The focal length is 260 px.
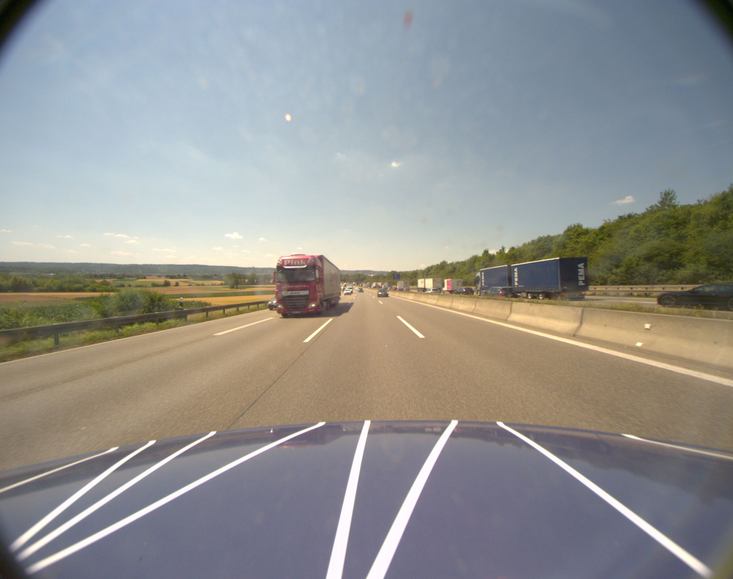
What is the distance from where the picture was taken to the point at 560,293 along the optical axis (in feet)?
78.8

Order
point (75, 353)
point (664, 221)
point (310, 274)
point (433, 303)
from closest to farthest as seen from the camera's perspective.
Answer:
point (75, 353) → point (310, 274) → point (433, 303) → point (664, 221)

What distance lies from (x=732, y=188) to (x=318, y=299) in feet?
155

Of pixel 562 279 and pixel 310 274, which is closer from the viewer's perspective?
pixel 310 274

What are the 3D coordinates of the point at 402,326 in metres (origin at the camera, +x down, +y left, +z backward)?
(1.45, -1.47, -10.81)

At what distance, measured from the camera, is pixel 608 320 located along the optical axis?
642cm

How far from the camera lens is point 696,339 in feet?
15.3

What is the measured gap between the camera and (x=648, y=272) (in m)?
33.5

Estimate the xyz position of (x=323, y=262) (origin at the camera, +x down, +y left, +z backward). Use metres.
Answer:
(-2.10, 3.10, -17.98)

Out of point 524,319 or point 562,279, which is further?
point 562,279

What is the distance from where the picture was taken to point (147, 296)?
1577cm

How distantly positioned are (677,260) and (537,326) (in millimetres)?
40705

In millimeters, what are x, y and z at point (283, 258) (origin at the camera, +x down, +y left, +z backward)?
(-2066, 5172, -15721)

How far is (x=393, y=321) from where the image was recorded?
42.2 ft

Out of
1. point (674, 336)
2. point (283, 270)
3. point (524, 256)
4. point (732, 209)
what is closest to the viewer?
point (674, 336)

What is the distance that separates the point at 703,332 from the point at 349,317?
12.9 meters

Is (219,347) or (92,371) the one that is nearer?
(92,371)

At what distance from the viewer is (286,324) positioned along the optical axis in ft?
41.8

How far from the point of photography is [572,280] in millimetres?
23150

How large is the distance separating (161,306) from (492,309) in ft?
62.9

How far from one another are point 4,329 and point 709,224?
59.3 m

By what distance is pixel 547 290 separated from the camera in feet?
82.8

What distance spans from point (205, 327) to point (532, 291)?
97.1 ft
